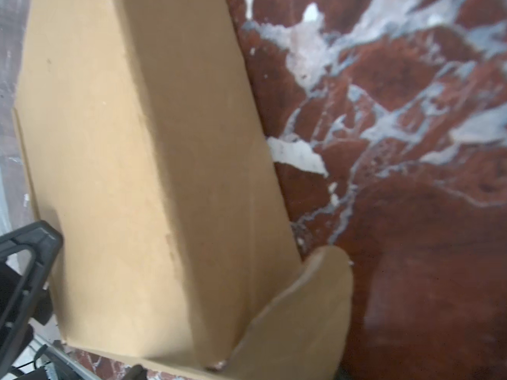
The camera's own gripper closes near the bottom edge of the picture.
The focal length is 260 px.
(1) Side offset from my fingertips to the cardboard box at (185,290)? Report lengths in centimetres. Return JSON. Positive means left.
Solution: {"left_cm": 1.3}
